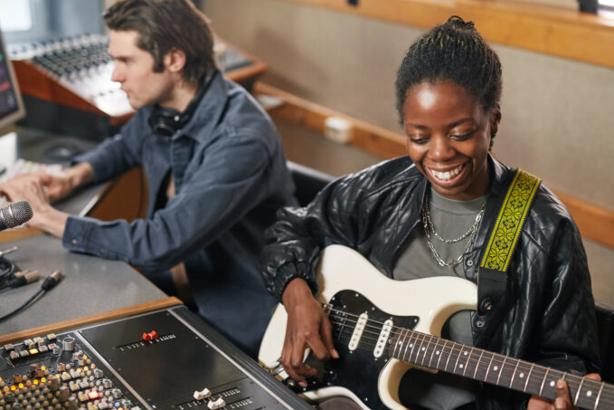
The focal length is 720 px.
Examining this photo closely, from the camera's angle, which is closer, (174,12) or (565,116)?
(174,12)

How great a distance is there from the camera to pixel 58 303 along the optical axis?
5.31 feet

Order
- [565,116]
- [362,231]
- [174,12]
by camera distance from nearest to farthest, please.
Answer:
[362,231]
[174,12]
[565,116]

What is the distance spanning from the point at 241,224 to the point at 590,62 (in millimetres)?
1246

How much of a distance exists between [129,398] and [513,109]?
6.10 feet

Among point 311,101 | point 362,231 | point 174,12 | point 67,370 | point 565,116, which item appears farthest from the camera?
point 311,101

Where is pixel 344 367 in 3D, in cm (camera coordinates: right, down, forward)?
(8, 35, 155)

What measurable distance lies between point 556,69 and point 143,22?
138cm

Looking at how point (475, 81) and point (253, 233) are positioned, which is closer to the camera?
point (475, 81)

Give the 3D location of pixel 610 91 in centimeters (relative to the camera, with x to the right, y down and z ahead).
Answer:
(97, -36, 232)

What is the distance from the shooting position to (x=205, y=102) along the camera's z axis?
6.76 feet

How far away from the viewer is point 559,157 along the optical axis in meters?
2.54

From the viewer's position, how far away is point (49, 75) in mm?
2690

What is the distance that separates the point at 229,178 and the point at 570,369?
3.20 feet

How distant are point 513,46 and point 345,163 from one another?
112 centimetres

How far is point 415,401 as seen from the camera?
1.53 m

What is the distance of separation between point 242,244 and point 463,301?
83cm

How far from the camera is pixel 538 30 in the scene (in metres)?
2.45

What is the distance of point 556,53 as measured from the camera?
2.43m

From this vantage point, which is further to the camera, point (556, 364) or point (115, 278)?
point (115, 278)

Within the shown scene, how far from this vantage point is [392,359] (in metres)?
1.47

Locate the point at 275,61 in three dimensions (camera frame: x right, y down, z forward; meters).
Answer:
(-0.16, -0.73, 3.71)

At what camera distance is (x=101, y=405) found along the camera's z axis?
1255mm
